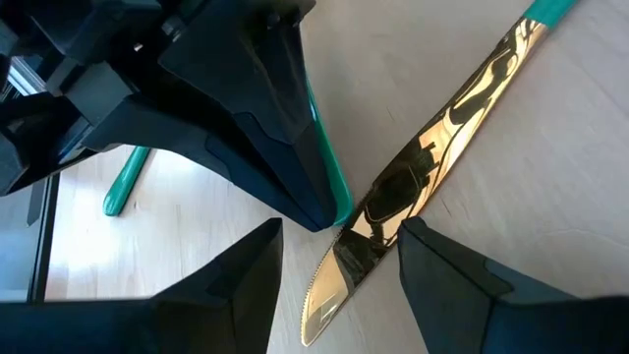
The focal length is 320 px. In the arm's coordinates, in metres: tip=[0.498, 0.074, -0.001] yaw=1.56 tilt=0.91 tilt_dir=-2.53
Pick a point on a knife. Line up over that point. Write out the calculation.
Knife: at (371, 235)
Going straight down, the gripper lands at: (366, 236)
Gap right in the picture ~ 0.003 m
Gap up in the picture ~ 0.000 m
Picture right, in the arm's axes = (cos(yaw), sin(yaw)) = (cos(1.56), sin(1.56)) = (0.011, 1.000)
Picture up, in the arm's axes = (-sin(yaw), cos(yaw)) = (-1.000, 0.011)
Move = gap right * picture right + gap up * picture up = 0.003 * (0.011, 1.000) + 0.000 * (-1.000, 0.011) = (0.000, 0.003) m
Goal = tip + move = (0.498, 0.074) + (0.000, 0.003) = (0.498, 0.077) m
Distance to move = sqrt(0.000**2 + 0.003**2) = 0.003 m
Lined up to begin with (within 0.02 m)? 0.003 < 0.02, so yes
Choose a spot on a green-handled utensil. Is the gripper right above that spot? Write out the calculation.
Green-handled utensil: at (123, 185)
Going straight down, the gripper lands at: (366, 236)
Gap right in the picture ~ -0.163 m
Gap up in the picture ~ 0.045 m
Picture right, in the arm's axes = (cos(yaw), sin(yaw)) = (cos(1.56), sin(1.56)) = (0.011, 1.000)
Picture up, in the arm's axes = (-sin(yaw), cos(yaw)) = (-1.000, 0.011)
Move = gap right * picture right + gap up * picture up = -0.163 * (0.011, 1.000) + 0.045 * (-1.000, 0.011) = (-0.047, -0.163) m
Goal = tip + move = (0.498, 0.074) + (-0.047, -0.163) = (0.451, -0.089) m
Distance to move = sqrt((-0.047)**2 + (-0.163)**2) = 0.170 m
Lined up (within 0.02 m)? 0.170 >= 0.02, so no
